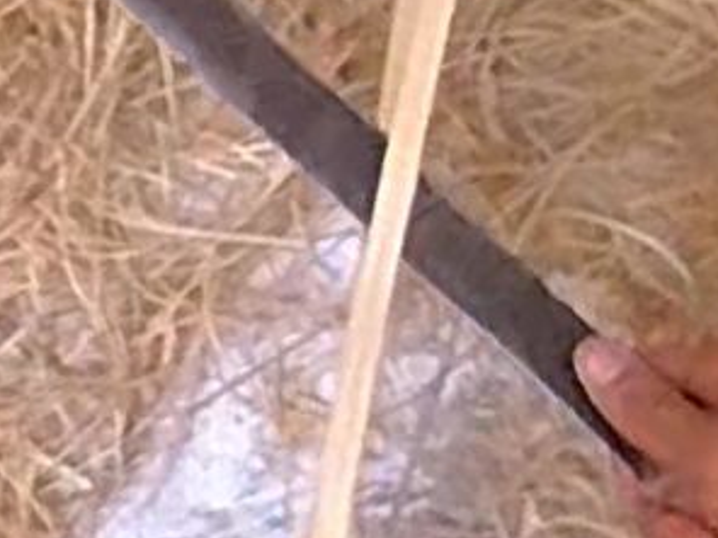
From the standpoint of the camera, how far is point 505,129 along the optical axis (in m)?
0.823

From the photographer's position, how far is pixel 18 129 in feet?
2.620

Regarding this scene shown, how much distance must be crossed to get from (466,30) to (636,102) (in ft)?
0.323

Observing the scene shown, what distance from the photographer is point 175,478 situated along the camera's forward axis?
76.3 cm

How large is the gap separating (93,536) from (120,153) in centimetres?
20.2

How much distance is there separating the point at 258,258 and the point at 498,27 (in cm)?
17.9

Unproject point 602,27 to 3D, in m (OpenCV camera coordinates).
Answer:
(0.132, -0.131, 0.846)

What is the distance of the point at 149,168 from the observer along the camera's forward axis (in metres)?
0.826

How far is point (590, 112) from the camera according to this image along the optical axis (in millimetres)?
819

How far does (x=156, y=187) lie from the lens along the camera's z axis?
82.8 centimetres

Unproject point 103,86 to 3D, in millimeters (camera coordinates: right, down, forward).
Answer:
(-133, -96, 818)

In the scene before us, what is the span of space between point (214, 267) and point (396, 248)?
0.946ft

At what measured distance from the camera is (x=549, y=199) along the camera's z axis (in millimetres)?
809

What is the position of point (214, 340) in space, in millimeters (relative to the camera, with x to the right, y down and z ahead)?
(-72, 36, 782)

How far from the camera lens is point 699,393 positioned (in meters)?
0.514

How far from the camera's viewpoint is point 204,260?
78.8cm
